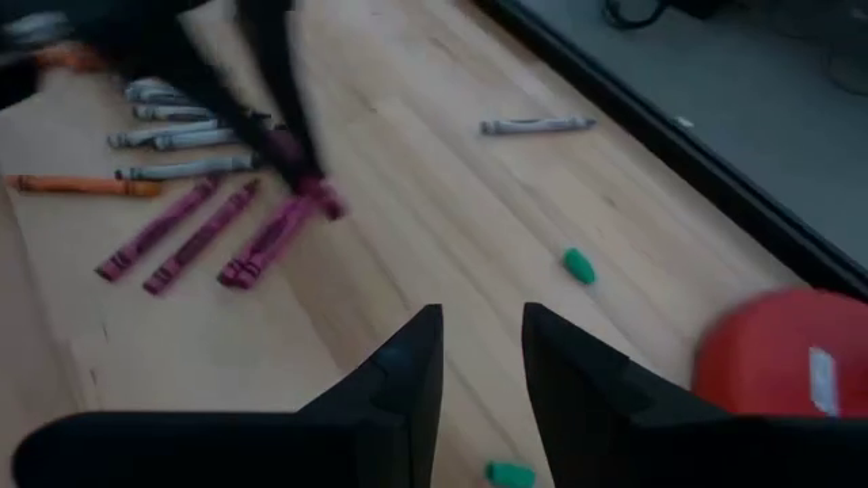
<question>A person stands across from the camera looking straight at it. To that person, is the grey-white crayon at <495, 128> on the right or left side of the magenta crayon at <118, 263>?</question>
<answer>left</answer>
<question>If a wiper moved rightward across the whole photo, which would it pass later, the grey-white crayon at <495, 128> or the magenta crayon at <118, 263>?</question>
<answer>the grey-white crayon</answer>
